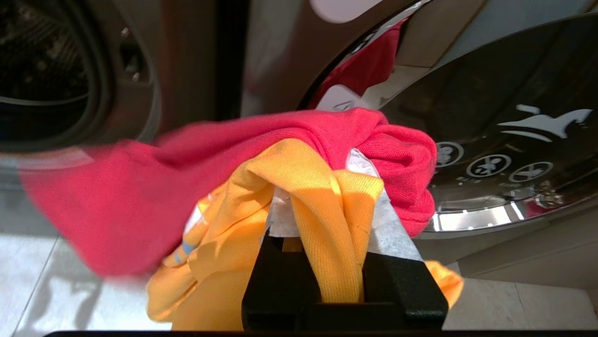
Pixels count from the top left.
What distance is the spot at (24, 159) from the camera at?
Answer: 492 millimetres
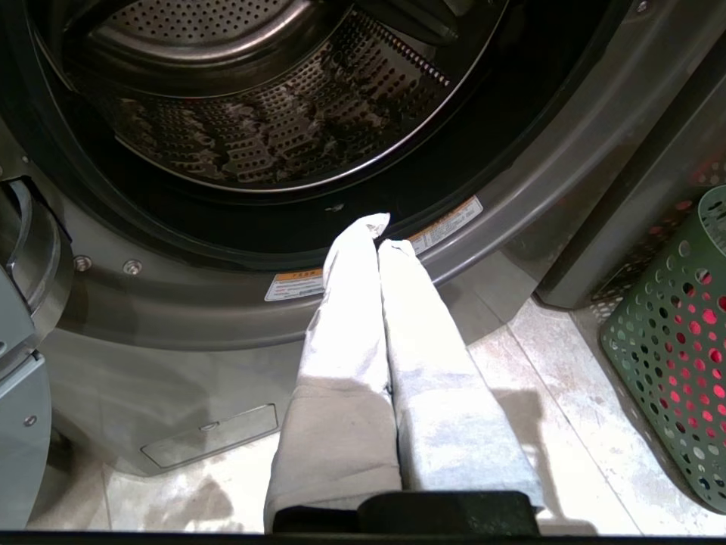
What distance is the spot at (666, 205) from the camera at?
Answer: 682 millimetres
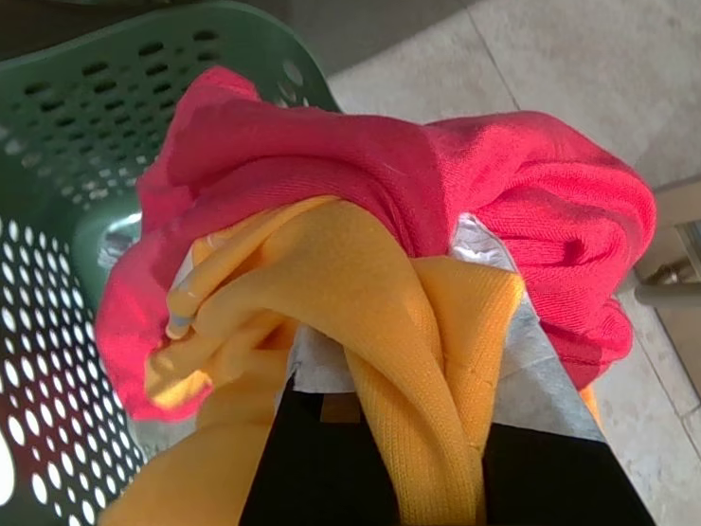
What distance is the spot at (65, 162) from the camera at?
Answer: 541 millimetres
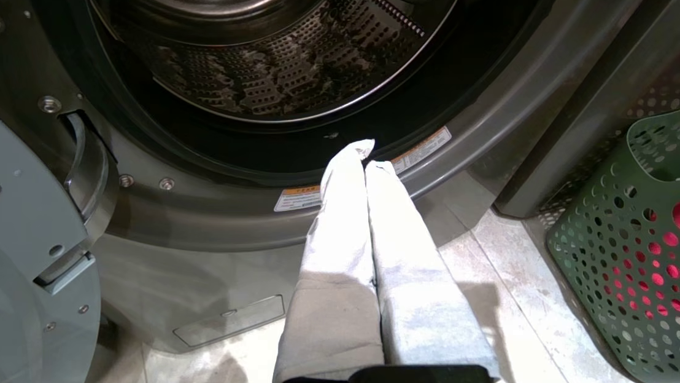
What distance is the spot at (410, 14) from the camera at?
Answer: 649 millimetres
